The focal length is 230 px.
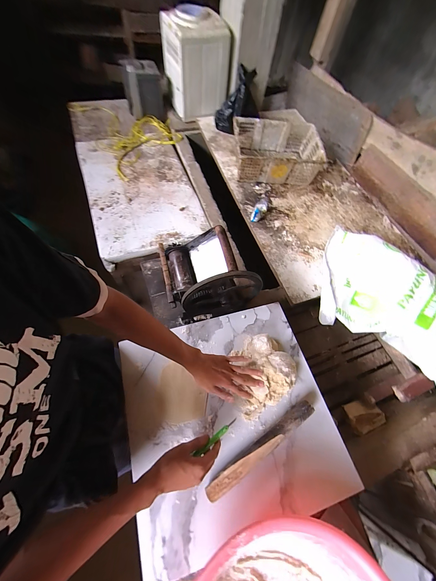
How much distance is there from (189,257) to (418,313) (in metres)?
0.812

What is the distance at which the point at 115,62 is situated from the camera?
1843 millimetres

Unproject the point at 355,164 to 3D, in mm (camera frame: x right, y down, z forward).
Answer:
(814, -749, 1358)

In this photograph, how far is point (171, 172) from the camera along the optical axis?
1279 millimetres

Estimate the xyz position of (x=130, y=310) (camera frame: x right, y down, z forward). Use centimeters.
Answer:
(-15.9, 3.6, 41.2)

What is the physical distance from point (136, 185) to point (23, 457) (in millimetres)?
1220

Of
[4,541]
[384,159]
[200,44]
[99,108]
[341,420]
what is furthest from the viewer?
[99,108]

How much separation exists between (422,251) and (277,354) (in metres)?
1.114

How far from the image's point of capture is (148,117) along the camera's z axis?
4.669ft

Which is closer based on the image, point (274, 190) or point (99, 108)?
point (274, 190)

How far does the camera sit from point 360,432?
878mm

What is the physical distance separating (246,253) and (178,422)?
1.063m

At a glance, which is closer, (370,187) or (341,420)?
(341,420)

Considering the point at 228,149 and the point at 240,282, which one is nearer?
the point at 240,282

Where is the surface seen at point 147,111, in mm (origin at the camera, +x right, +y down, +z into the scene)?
(-439, -1116, 1439)

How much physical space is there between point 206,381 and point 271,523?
268mm

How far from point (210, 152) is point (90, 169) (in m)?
0.666

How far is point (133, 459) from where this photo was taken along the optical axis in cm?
50.3

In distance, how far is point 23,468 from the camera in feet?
0.821

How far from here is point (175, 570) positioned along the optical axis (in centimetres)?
43.0

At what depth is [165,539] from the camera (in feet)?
1.474

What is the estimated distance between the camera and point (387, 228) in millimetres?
1208

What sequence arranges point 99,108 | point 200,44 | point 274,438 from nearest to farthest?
point 274,438 < point 200,44 < point 99,108
